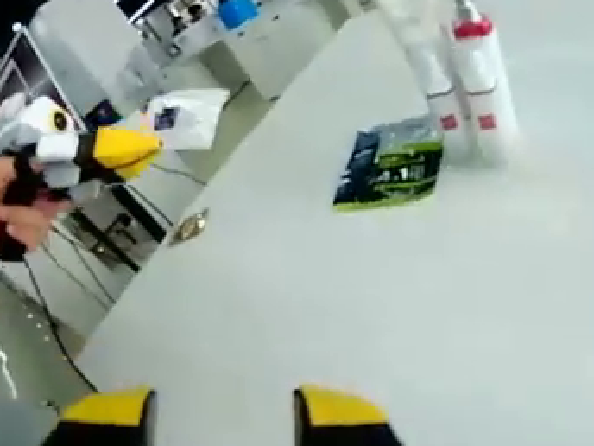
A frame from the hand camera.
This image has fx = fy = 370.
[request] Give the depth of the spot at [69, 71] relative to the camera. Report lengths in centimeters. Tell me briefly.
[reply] 385.3 cm, roughly.
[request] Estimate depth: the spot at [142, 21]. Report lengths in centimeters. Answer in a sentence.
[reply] I'd estimate 450.6 cm.
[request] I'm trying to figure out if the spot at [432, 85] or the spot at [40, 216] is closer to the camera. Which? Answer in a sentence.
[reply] The nearer one is the spot at [40, 216].
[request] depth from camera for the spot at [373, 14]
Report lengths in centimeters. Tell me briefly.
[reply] Roughly 93.1 cm from the viewpoint.
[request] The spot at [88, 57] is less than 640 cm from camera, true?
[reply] yes
